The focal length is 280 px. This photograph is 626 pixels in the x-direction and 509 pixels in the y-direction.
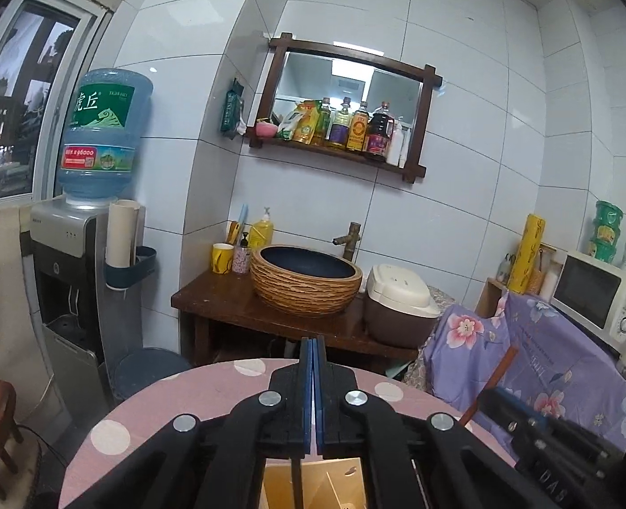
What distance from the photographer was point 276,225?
119.2cm

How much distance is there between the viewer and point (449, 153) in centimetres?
108.2

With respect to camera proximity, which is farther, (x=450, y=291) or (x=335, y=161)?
(x=450, y=291)

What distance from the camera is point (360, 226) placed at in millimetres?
1104

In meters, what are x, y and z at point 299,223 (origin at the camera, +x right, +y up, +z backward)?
(-0.058, 0.136, -1.186)

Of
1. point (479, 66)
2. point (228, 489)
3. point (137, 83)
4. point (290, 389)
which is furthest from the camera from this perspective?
point (479, 66)

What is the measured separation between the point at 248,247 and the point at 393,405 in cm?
79.0

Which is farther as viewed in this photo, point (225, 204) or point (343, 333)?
point (225, 204)

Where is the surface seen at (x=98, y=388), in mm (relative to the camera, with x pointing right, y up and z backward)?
(-715, -424, -617)

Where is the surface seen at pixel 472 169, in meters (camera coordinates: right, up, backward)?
(0.746, 0.412, -1.089)

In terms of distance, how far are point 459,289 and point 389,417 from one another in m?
1.356

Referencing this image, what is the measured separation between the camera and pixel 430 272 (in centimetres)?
121.1

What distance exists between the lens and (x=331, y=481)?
0.716 ft

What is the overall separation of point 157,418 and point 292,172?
1.029m

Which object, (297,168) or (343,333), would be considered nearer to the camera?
(343,333)

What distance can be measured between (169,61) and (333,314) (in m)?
1.047

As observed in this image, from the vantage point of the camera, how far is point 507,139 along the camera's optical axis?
1.035 m

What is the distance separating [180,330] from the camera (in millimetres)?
877

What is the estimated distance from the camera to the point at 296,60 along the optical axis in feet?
3.369

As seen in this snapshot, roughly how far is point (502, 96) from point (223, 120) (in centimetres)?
133.3

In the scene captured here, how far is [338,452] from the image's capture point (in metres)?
0.064

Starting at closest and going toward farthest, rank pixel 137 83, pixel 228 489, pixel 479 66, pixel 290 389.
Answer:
pixel 228 489 < pixel 290 389 < pixel 137 83 < pixel 479 66

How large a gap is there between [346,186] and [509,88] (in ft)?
3.549
